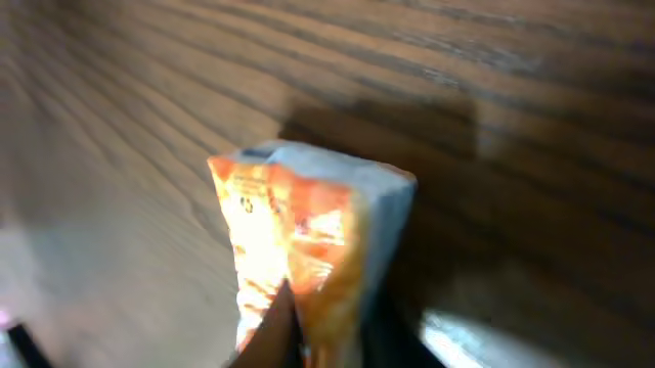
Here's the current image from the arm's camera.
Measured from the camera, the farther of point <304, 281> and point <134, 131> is point <134, 131>.
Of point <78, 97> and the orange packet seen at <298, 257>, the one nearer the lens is the orange packet seen at <298, 257>.
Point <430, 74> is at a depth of 7.4 cm.
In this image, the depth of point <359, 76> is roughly 8.4 cm.
